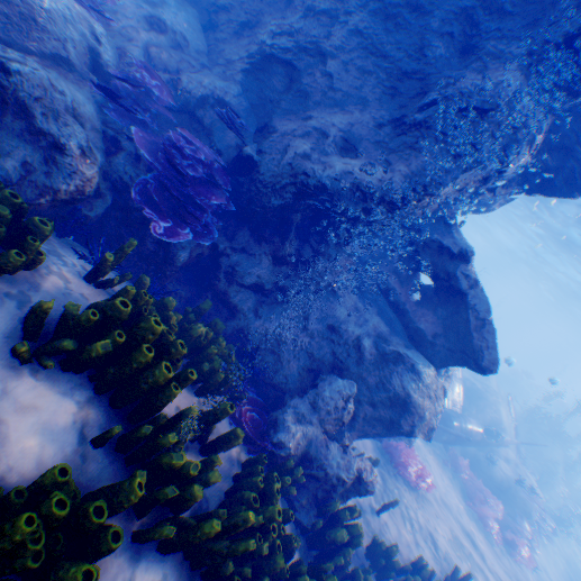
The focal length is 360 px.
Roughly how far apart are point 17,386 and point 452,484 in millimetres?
15544

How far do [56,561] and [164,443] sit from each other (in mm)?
988

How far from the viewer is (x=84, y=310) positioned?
3708 millimetres

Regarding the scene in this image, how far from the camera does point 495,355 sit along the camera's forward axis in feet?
22.0

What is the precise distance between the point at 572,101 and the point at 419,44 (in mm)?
2899

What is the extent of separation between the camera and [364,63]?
6777 millimetres

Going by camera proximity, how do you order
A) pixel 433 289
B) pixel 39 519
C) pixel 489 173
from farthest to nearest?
pixel 433 289 > pixel 489 173 > pixel 39 519

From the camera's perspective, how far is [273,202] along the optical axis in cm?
614

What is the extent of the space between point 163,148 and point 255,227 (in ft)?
6.83

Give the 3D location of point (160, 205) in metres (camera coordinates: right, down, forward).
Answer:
(-2.00, -1.34, 5.59)

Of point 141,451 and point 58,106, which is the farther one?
point 58,106

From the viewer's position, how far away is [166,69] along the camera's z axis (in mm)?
8110

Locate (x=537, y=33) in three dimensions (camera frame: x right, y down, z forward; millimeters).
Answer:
(4099, -4268, 5474)

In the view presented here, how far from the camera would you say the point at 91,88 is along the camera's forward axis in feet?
20.3

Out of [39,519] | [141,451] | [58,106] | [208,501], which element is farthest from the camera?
[58,106]

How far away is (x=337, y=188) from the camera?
5.92 meters

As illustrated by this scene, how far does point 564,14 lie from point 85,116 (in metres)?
7.53

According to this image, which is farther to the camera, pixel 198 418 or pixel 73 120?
pixel 73 120

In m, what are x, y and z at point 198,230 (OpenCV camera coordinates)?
(-1.55, -1.03, 6.12)

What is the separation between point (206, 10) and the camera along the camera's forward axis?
8832 millimetres

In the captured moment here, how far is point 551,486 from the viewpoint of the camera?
22.8 metres

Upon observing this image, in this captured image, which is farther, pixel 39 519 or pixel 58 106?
pixel 58 106

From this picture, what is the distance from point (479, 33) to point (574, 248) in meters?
26.6
